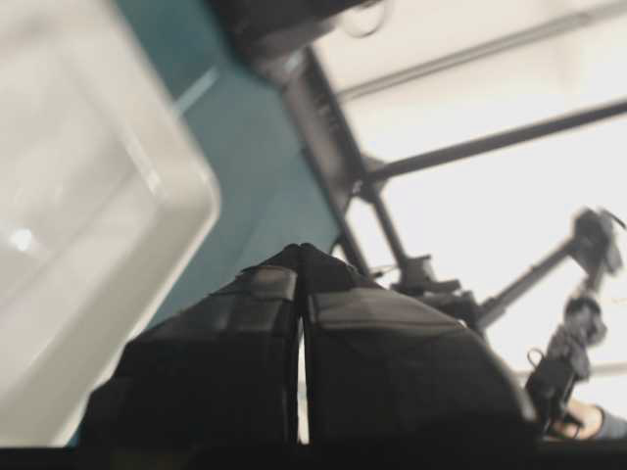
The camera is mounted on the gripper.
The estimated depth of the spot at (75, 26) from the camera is 42.5 centimetres.
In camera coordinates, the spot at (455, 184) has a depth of 133.0 centimetres.
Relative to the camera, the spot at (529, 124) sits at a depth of 85.6 centimetres.
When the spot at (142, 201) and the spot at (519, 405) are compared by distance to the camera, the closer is the spot at (519, 405).
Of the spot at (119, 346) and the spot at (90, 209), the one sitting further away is the spot at (90, 209).
